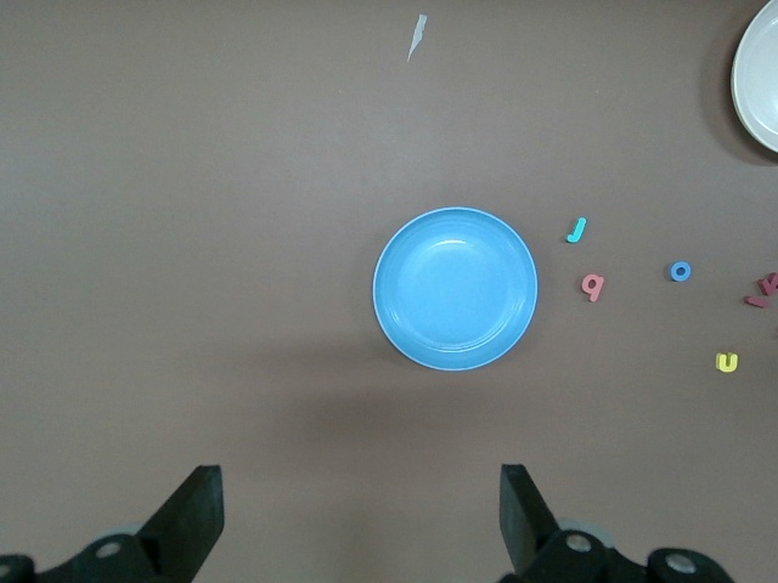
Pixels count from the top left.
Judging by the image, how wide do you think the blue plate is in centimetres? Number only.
20
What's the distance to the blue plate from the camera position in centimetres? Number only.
58
